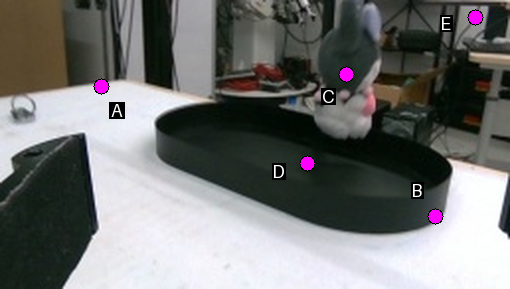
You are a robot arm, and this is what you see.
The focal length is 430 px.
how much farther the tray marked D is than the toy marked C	56 millimeters
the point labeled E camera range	2773 millimeters
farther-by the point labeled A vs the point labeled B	411 millimeters
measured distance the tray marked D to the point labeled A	452 millimeters
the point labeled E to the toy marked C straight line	2865 millimeters
